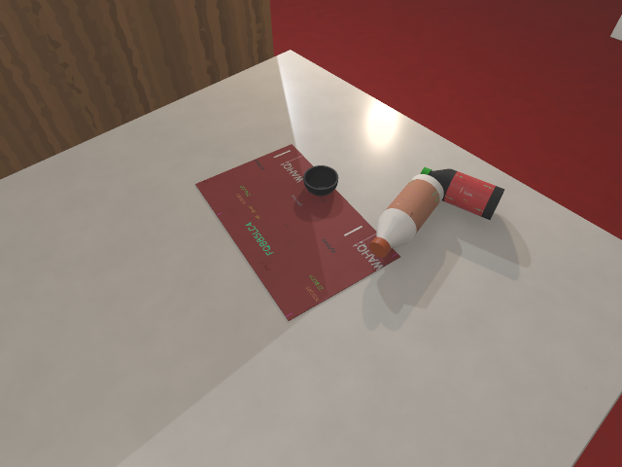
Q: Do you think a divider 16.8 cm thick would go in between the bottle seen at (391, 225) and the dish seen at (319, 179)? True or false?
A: false
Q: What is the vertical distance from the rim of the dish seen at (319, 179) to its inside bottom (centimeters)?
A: 2.0 cm
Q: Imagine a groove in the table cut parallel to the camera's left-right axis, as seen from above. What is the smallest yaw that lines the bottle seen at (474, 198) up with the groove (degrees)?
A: 33 deg
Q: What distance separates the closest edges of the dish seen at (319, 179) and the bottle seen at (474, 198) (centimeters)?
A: 14.0 cm
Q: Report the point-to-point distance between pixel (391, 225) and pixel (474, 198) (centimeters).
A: 16.1 cm
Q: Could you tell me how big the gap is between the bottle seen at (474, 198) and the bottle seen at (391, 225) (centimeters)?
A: 0.6 cm
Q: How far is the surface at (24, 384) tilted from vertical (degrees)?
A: 90 deg
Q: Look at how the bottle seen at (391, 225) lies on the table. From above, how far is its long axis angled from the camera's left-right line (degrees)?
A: 53 deg
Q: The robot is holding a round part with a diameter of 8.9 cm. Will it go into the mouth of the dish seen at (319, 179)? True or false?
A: false
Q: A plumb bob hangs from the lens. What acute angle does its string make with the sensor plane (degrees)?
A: 50 deg
